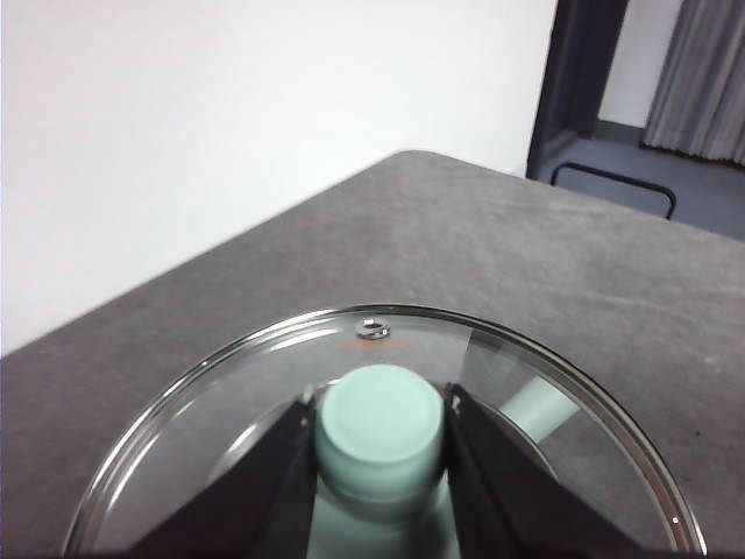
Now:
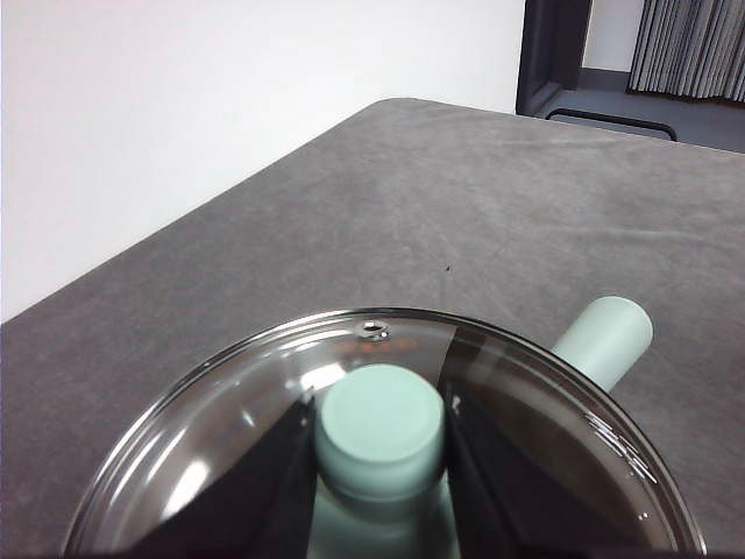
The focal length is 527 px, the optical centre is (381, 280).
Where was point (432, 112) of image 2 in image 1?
[446, 167]
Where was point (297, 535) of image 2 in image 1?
on the gripper
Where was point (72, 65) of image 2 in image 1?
[150, 117]
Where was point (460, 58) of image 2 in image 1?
[477, 115]
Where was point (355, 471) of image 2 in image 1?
moved
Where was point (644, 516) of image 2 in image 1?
hidden
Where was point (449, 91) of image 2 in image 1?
[465, 143]
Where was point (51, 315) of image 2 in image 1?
[107, 320]
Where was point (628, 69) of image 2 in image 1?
[642, 125]
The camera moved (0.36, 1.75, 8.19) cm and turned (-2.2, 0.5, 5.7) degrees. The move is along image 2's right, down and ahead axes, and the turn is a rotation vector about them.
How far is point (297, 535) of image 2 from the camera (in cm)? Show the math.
In image 1: it moves with the camera, so can't triangulate
Depth: about 10.3 cm
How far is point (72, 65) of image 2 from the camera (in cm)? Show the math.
In image 1: (150, 117)
Lens distortion: small
Corrected for the turn = (150, 117) rotated by (2.2, -0.5, -5.7) degrees = (125, 118)
Parallax in x = 125 - 72 = 53 px
Pixels from centre = 125 - 381 = -256 px
Depth = (focal length * move right - pixels from centre * move ahead) / parallax = (527 * 0.36 - (-256) * 8.19) / 53 = (189.72 - (-2096.64)) / 53 = 2286.36 / 53 = 43.1 cm
